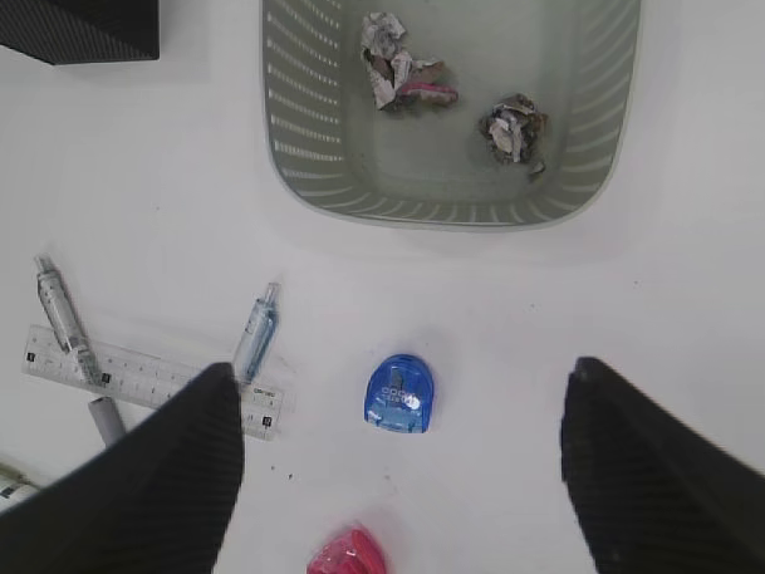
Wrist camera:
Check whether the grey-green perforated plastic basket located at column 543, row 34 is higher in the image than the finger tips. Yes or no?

Yes.

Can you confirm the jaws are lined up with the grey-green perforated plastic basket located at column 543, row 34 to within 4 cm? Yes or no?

No.

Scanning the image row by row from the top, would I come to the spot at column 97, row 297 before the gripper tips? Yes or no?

Yes.

